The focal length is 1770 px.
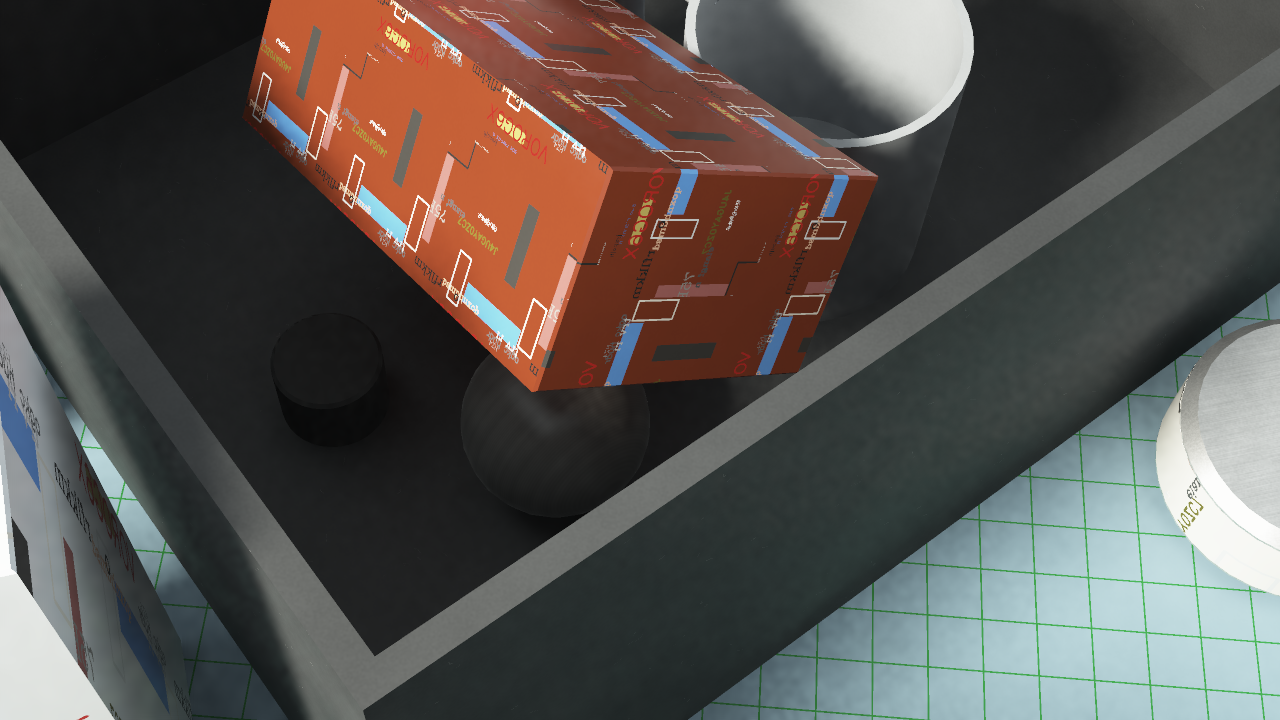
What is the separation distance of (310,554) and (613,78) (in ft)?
0.58

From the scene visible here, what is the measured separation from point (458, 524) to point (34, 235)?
18.8cm

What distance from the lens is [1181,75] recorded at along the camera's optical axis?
645 mm

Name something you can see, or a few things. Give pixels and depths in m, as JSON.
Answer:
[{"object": "ball", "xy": [552, 441], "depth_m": 0.503}]

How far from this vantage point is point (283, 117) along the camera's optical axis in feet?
1.66

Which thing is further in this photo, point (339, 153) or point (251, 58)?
point (251, 58)

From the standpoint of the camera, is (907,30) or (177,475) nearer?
(177,475)

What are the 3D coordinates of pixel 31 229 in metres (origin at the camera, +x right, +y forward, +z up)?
(-0.135, 0.393, 0.029)

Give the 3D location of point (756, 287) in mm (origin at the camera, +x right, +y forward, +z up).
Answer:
(30, 458, 19)

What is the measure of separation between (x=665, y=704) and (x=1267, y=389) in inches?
8.31

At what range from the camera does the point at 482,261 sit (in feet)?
1.44

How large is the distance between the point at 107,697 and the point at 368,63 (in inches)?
7.24

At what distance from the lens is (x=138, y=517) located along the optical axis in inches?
21.43

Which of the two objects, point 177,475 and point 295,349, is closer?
point 177,475

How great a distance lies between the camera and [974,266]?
398 mm

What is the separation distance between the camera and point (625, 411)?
513mm

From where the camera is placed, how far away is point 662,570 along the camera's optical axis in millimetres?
397

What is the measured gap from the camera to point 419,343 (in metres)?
0.58
